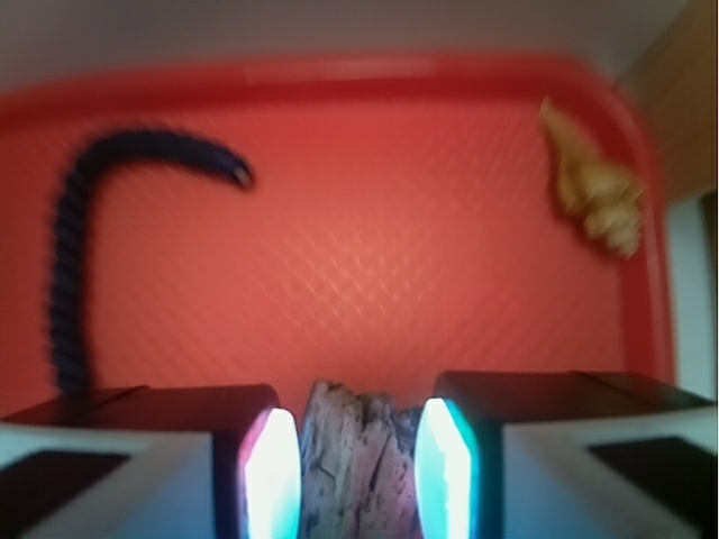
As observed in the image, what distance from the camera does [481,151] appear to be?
0.18 metres

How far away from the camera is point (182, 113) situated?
0.18m

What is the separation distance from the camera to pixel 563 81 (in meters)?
0.17

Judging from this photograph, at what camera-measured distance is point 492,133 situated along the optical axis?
0.18 metres

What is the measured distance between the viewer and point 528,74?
0.17m

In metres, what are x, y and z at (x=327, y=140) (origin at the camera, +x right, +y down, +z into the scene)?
(-0.007, -0.065, 0.178)

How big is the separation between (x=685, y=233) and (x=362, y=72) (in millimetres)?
170

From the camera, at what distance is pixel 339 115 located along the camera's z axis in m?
0.18

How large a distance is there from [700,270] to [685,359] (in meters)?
0.04

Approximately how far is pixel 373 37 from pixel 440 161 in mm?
68

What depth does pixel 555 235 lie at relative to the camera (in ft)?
0.57

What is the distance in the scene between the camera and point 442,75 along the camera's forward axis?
173 mm

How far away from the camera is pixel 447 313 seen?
0.17 meters

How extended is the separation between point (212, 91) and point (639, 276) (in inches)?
8.69

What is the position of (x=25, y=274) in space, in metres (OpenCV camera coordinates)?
(-0.158, 0.000, 0.173)

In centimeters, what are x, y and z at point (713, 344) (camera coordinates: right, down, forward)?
(17.5, 3.2, 15.4)
